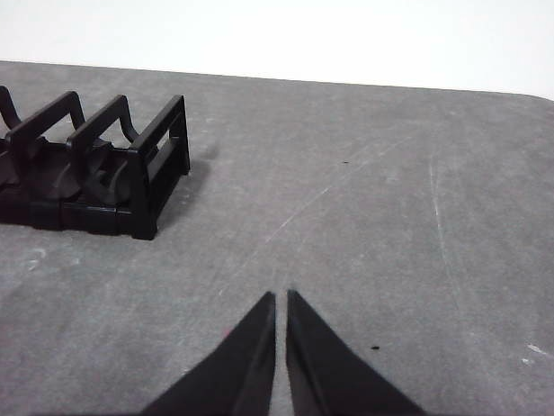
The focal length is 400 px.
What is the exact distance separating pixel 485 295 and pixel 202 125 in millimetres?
372

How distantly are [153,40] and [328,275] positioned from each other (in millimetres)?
552

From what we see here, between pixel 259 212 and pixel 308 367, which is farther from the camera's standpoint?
pixel 259 212

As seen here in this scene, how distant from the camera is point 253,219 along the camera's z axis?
35.4 cm

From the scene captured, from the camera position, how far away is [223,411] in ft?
0.220

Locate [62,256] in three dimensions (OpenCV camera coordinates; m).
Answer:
(-0.158, 0.036, 0.302)

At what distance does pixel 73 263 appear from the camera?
29.7 centimetres

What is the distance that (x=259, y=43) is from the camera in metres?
0.666

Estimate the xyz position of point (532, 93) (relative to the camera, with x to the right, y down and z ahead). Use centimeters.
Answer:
(43.3, -19.5, 68.7)

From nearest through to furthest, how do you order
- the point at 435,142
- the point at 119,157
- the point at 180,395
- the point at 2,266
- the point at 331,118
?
the point at 180,395, the point at 2,266, the point at 119,157, the point at 435,142, the point at 331,118

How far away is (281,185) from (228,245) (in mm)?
104

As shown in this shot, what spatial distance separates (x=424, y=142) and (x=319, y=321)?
1.496 feet

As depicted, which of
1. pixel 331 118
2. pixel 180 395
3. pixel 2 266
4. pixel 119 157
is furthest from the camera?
pixel 331 118

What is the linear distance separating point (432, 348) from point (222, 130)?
355mm

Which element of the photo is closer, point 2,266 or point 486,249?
point 2,266

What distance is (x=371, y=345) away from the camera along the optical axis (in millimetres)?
251

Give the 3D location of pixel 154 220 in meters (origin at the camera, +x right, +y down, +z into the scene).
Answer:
(-0.098, 0.010, 0.326)

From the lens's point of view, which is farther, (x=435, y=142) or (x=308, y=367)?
(x=435, y=142)

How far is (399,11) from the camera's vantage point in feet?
2.060

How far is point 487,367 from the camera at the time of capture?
242mm

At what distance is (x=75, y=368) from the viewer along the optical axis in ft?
0.747

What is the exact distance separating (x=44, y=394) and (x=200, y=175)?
24.3 centimetres

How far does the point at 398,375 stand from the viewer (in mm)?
234
